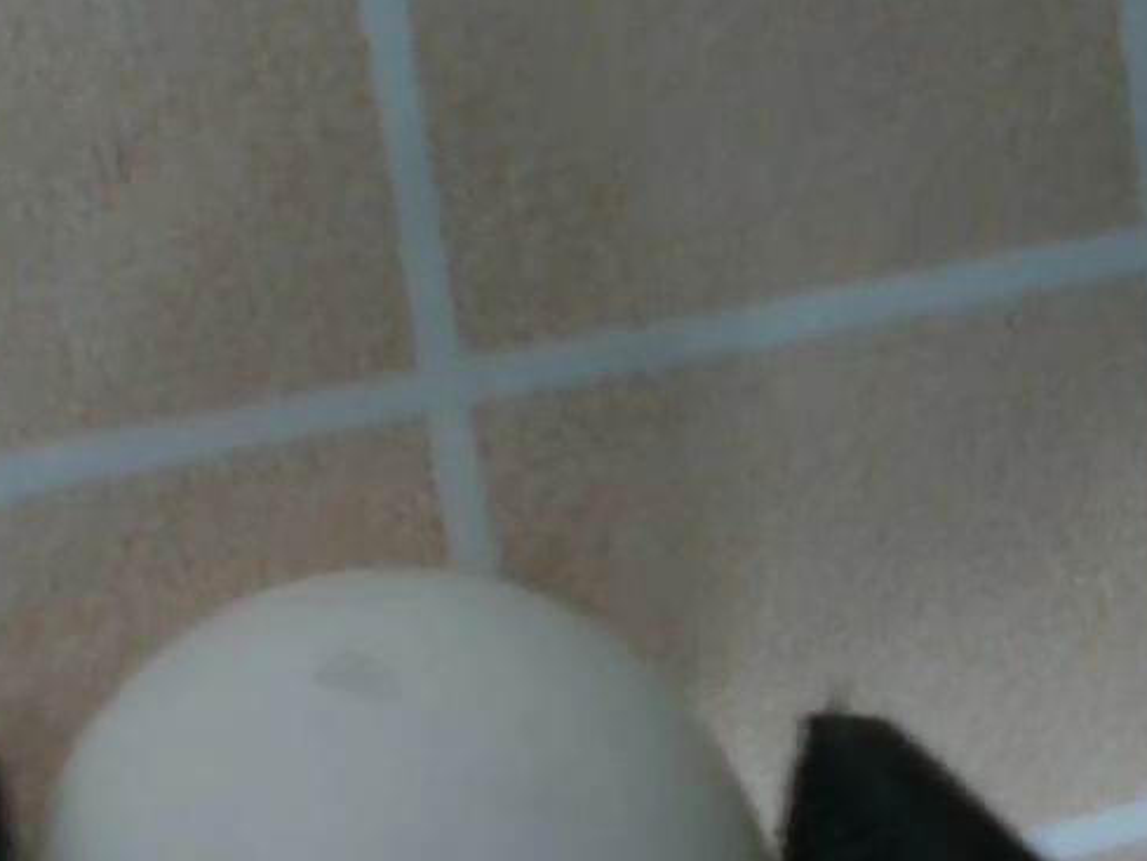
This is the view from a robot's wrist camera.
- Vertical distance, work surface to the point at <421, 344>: 0 inches
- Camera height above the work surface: 5 inches
